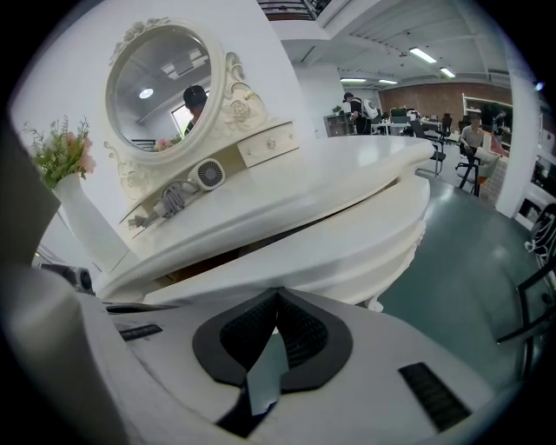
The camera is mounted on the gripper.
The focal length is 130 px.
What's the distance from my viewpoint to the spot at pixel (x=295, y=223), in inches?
5in
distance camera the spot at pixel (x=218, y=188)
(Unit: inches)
11in
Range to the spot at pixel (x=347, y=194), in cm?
11cm
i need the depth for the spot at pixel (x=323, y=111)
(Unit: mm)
2582mm
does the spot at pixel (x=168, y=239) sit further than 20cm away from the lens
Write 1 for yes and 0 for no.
0
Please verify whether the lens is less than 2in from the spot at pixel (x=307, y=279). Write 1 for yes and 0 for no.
0
